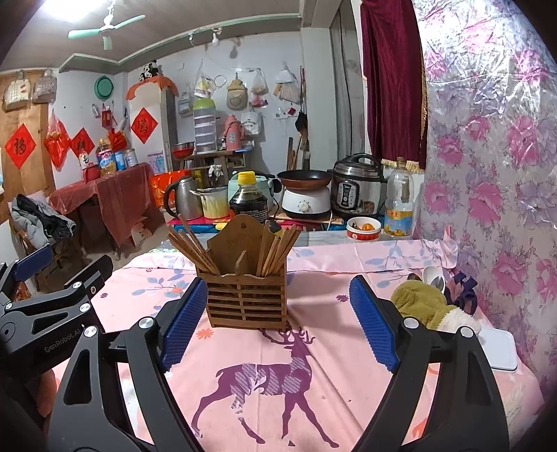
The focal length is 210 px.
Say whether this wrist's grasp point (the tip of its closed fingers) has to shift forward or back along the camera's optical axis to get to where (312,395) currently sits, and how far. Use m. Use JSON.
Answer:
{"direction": "forward", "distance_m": 0.083}

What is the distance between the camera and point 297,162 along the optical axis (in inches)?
92.64

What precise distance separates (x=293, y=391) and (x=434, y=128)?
0.73m

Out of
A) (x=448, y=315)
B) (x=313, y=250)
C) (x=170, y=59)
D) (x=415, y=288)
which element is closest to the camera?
(x=448, y=315)

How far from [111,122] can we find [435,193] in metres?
3.42

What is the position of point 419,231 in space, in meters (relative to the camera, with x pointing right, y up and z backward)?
(0.501, -0.030, -0.647)

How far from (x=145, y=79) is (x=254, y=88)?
136.7 cm

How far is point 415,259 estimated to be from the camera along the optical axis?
52.0cm

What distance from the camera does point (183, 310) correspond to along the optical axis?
9.1 cm

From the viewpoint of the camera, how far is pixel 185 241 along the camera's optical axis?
295 millimetres

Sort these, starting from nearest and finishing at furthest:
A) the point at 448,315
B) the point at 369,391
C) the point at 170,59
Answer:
1. the point at 369,391
2. the point at 448,315
3. the point at 170,59

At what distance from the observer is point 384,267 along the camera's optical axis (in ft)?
1.68

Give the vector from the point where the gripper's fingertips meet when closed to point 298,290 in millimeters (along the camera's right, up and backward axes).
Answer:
(42, -115, -327)

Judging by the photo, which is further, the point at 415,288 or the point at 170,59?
the point at 170,59

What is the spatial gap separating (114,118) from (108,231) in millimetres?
1885

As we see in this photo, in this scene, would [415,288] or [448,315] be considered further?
[415,288]

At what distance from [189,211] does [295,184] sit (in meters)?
0.57

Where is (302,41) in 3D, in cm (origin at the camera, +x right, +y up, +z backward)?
(25.3, 194.6, -167.2)

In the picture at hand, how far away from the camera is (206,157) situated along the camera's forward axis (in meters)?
2.08

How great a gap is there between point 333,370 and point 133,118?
9.497 ft

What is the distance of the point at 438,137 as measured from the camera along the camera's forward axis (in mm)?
470

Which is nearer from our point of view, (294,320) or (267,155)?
(294,320)

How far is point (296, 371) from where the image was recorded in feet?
0.84

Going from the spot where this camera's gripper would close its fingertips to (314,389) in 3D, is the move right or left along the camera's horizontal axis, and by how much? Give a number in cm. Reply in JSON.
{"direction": "right", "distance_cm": 4.7}

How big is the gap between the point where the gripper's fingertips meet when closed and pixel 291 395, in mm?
213

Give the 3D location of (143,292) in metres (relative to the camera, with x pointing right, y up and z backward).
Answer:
(-0.341, -0.178, -0.441)

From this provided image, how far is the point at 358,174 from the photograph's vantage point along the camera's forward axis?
0.88 meters
